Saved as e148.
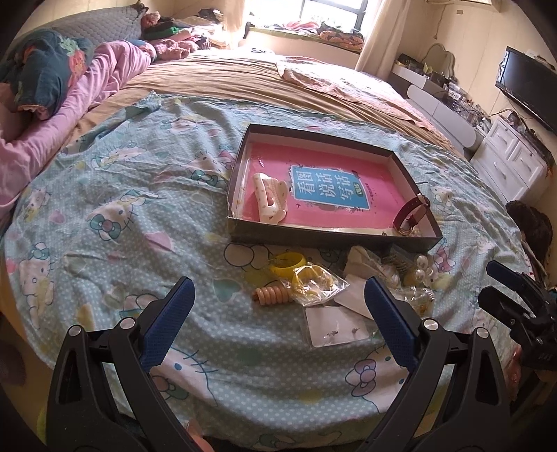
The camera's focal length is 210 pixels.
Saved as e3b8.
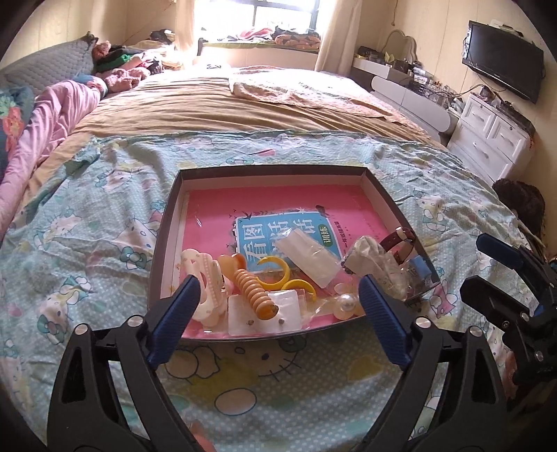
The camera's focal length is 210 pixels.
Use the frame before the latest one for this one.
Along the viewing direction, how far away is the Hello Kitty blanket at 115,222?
211 mm

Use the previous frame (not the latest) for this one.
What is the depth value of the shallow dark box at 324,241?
234 mm

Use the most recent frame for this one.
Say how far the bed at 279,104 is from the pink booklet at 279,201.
480 mm

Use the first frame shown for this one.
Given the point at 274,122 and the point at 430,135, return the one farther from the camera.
The point at 430,135

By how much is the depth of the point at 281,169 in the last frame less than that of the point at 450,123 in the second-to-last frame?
907 mm

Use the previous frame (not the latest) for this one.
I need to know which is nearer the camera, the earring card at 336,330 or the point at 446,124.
The earring card at 336,330

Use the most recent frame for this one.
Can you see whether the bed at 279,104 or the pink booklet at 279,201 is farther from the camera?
The bed

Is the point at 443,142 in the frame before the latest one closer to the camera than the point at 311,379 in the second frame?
No

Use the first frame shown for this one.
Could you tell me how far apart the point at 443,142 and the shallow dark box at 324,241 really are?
868 mm

